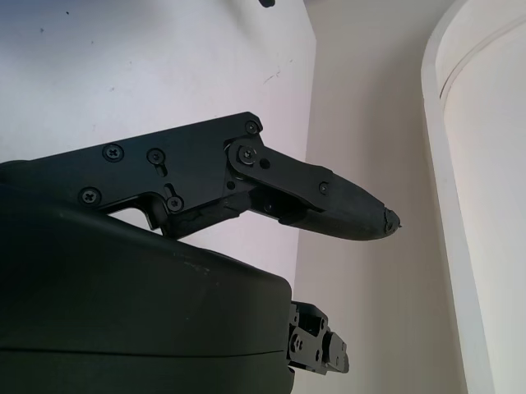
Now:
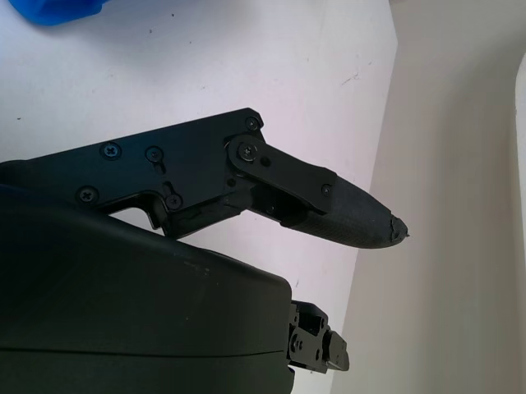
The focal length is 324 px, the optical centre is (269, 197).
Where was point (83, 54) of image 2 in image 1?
out of view
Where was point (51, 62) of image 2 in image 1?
out of view
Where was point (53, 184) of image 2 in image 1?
on the gripper
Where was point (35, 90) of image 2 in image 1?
out of view
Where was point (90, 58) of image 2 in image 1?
out of view
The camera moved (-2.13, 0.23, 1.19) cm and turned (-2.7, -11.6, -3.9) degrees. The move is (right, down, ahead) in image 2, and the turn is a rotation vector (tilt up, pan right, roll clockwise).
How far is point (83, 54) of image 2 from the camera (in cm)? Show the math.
Same point in image 1: out of view, so can't triangulate
Estimated depth: about 16.8 cm
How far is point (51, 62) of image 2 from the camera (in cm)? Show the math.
Same point in image 1: out of view, so can't triangulate
Estimated depth: about 15.7 cm
